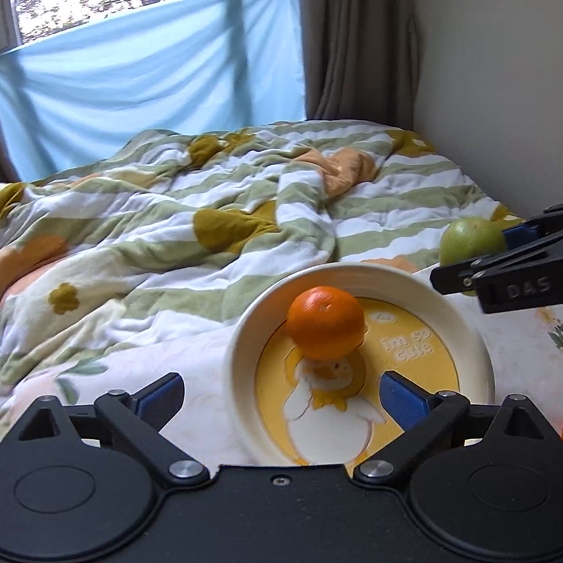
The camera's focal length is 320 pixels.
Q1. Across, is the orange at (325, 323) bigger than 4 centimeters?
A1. yes

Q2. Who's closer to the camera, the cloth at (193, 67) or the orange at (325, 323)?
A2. orange

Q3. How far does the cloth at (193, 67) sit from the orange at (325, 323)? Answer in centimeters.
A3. 126.9

